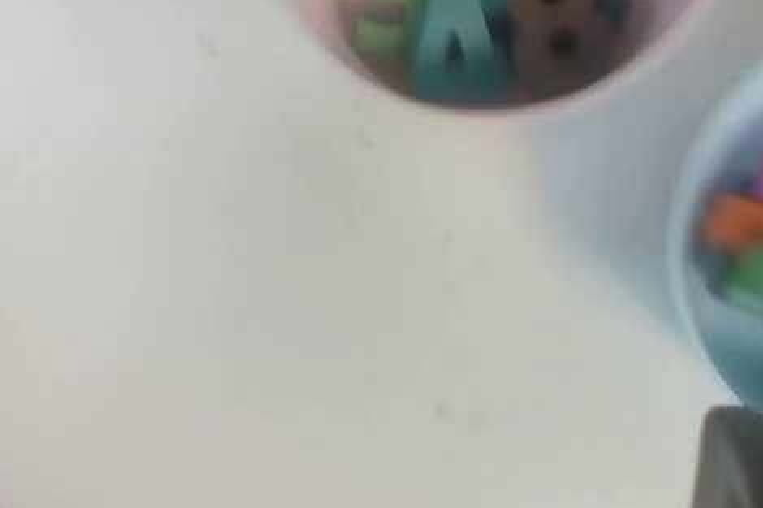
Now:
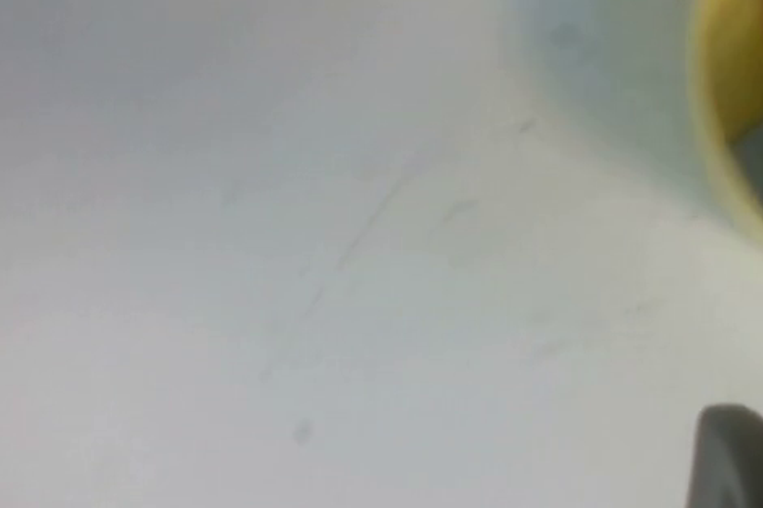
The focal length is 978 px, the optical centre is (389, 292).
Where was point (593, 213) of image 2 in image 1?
out of view
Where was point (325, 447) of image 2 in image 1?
out of view
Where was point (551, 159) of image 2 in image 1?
out of view
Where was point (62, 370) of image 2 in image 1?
out of view
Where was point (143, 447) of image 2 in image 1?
out of view
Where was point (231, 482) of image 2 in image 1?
out of view
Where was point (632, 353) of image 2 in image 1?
out of view
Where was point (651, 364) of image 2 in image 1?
out of view
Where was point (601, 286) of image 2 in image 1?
out of view
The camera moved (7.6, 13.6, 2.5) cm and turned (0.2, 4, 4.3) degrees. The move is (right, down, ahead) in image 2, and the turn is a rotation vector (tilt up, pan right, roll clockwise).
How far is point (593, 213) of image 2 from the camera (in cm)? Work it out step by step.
Match in image 1: out of view, so can't triangulate
Depth by eye ≈ 24.8 cm
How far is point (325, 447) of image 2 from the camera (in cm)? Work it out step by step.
Match in image 1: out of view, so can't triangulate
Depth by eye ≈ 24.6 cm
